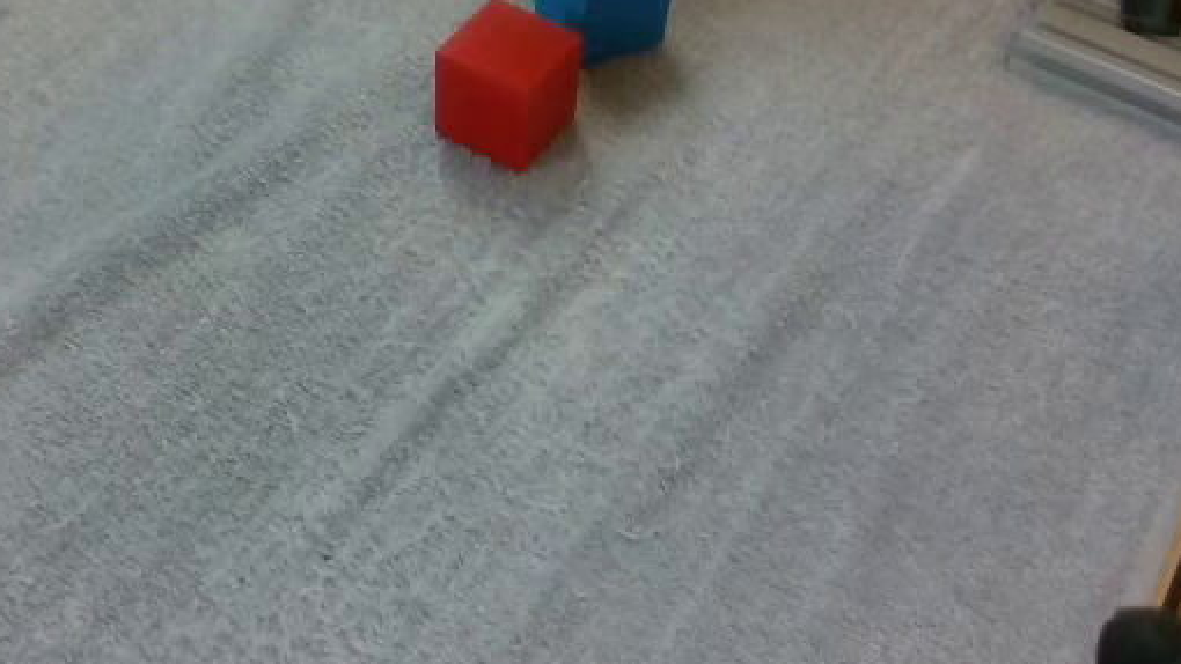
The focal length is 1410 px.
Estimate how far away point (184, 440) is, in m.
0.44
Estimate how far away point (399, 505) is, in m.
0.43
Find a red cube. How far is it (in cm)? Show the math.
Location: (508, 65)
Edges: (476, 149), (536, 14)
Apparent size = √((536 − 476)² + (149 − 14)²) = 148 px
True size ≈ 5.3 cm
Distance from the camera = focal length × true size / apparent size = 1410 × 5.3 / 148 = 50.5 cm
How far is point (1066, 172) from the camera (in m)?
0.53
